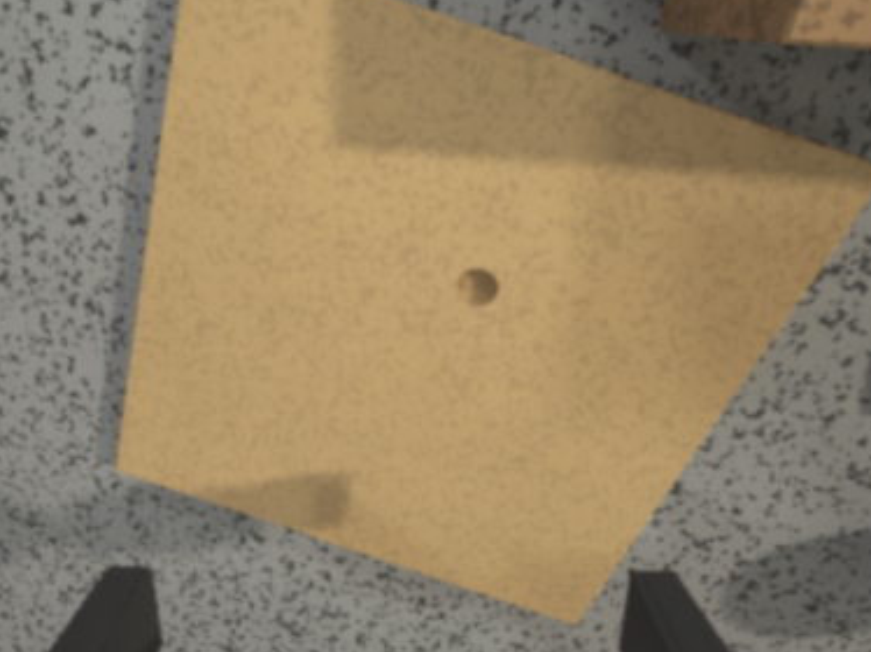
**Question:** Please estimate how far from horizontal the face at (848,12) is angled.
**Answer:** About 0 degrees

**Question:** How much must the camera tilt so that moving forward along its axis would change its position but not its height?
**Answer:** About 62 degrees

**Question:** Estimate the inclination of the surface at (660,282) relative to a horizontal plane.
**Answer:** About 0 degrees

